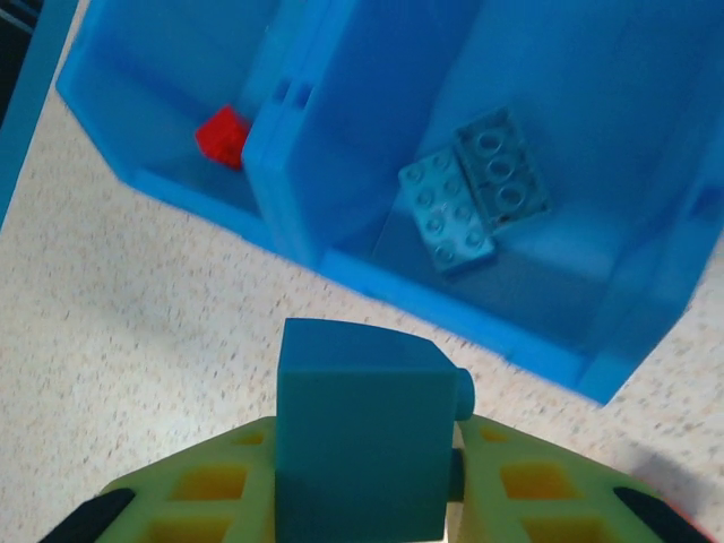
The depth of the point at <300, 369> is 2.6 in.
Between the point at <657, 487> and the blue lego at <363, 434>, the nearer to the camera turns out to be the blue lego at <363, 434>.
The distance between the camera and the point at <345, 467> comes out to 2.7 in.
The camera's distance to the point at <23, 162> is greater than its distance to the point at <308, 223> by 9.1 in.
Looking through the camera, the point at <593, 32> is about 9.5 in away.
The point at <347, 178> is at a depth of 8.5 in.
